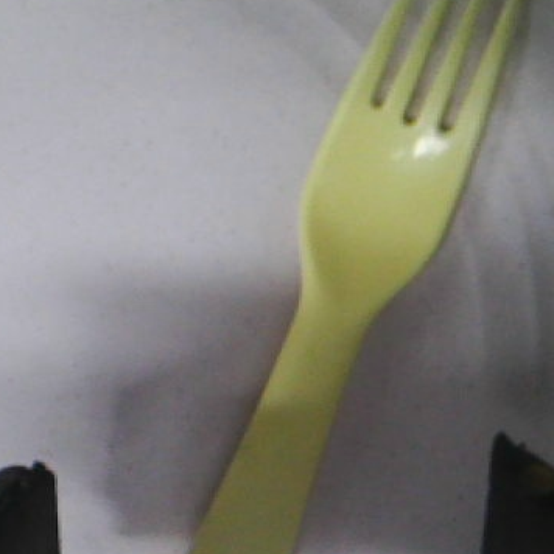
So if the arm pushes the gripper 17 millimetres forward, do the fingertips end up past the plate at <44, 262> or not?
No
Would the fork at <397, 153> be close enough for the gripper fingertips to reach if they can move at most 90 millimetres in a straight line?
Yes
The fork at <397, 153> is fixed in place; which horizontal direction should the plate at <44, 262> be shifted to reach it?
Right
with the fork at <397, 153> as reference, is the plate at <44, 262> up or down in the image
Down
